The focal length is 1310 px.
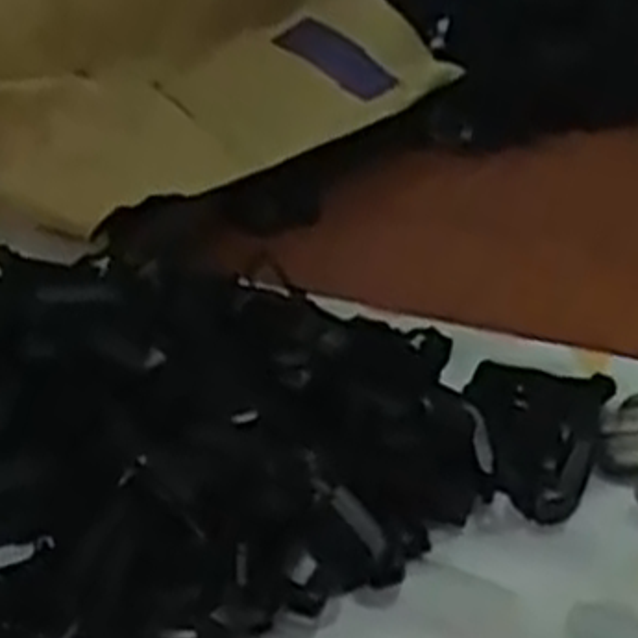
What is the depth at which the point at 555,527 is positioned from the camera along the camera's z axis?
1.906ft

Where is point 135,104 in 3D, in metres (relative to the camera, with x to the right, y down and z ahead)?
(-0.116, -0.136, 0.841)

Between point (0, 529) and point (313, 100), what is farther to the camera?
point (313, 100)

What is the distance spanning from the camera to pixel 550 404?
66.7 cm

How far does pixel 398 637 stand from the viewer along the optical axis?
1.707 ft

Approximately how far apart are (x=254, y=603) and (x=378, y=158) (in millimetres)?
454

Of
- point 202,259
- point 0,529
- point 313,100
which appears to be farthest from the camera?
point 313,100

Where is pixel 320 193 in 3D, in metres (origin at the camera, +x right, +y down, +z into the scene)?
(0.001, -0.082, 0.861)

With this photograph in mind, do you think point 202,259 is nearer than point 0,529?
No

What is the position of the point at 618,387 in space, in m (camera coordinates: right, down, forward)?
(0.154, 0.035, 0.671)

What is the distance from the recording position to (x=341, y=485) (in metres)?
0.554

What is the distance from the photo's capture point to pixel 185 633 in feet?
1.662

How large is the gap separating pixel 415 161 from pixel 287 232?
0.129 m

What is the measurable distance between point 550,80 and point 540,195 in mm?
189

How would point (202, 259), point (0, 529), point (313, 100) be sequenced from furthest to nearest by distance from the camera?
point (313, 100) > point (202, 259) > point (0, 529)

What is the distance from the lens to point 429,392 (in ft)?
2.094

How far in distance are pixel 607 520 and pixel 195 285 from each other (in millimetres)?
217

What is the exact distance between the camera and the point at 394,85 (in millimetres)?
990

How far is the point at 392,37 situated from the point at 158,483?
572 mm

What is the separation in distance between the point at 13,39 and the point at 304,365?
377 millimetres

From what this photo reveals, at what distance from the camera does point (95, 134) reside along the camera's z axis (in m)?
0.820

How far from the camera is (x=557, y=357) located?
685 millimetres
